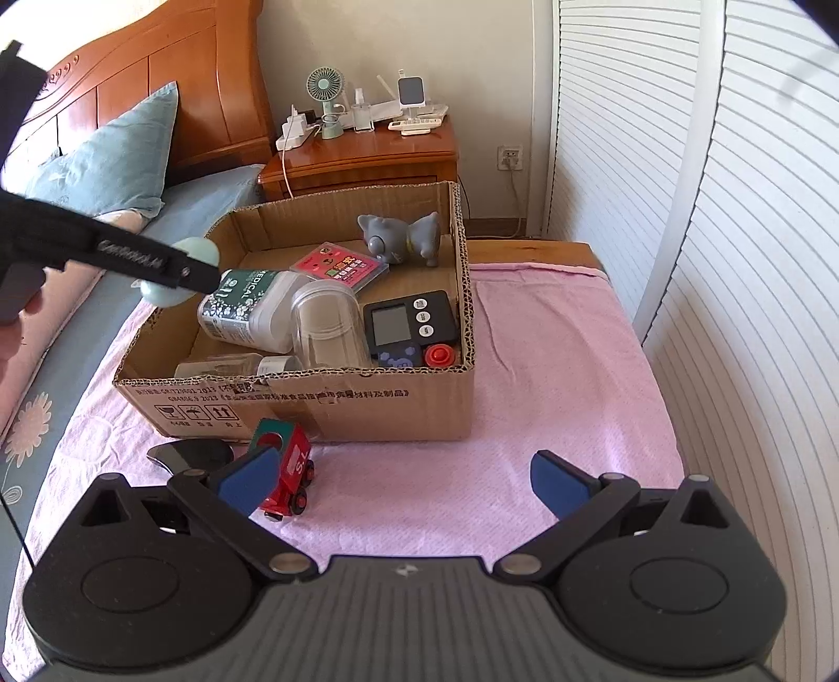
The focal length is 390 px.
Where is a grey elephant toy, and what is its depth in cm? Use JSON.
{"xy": [391, 240], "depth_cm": 33.7}
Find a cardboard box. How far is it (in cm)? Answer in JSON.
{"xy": [377, 403], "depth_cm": 22.3}
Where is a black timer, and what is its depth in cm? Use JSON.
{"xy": [400, 328], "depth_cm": 29.9}
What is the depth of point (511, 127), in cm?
106.5
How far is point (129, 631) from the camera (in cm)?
3.4
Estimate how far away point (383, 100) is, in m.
1.003
